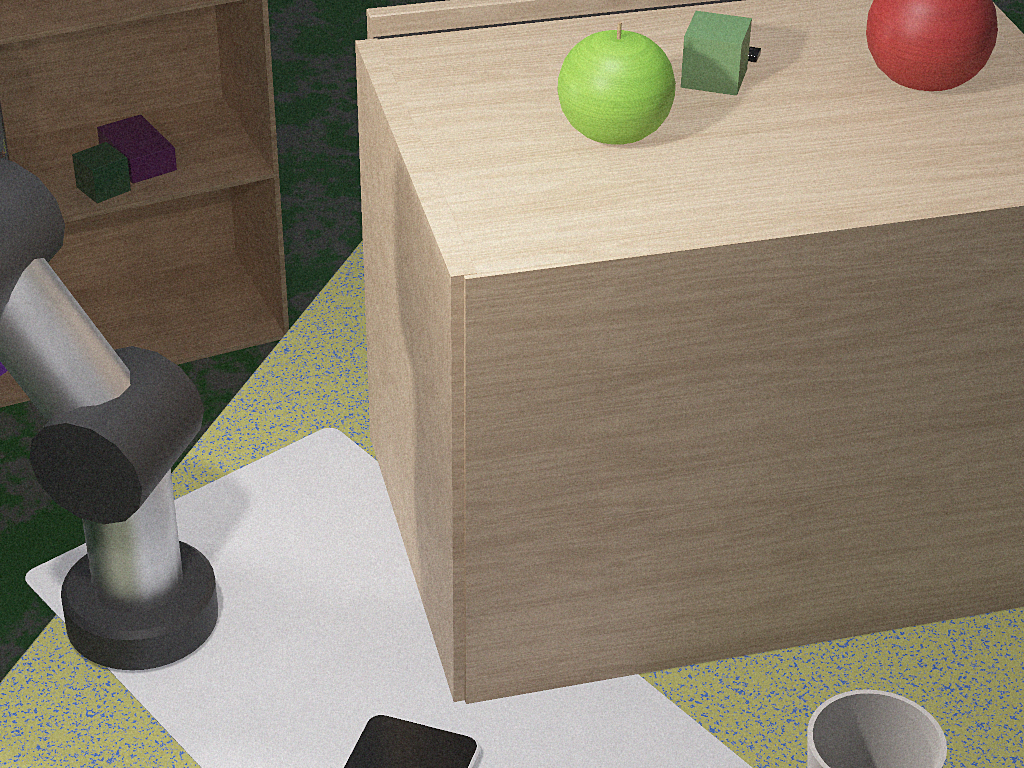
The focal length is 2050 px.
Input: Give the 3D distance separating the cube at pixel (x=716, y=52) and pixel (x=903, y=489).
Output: 0.3 m
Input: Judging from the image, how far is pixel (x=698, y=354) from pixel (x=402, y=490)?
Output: 0.3 m
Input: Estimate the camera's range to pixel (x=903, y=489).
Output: 1.3 m
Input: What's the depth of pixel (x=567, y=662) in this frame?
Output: 1.3 m
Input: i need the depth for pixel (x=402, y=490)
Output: 1.4 m
